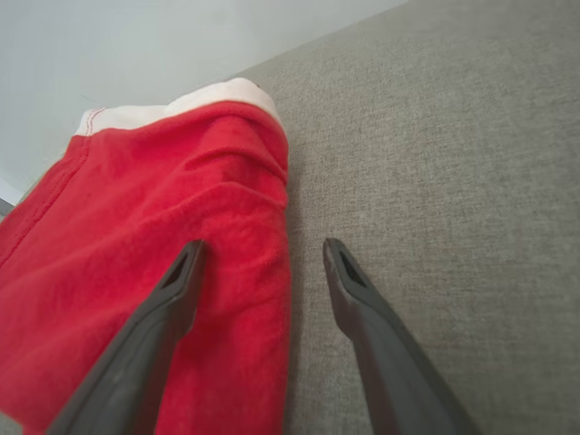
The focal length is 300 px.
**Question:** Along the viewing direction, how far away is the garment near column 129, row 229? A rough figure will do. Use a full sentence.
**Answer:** From the viewpoint of this photo, the garment near column 129, row 229 is 11 cm away.

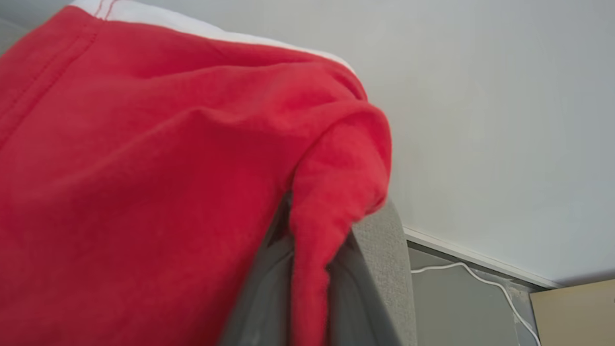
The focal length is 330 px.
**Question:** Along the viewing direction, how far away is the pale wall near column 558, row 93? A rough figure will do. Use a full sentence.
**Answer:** From the viewpoint of this photo, the pale wall near column 558, row 93 is 33 cm away.

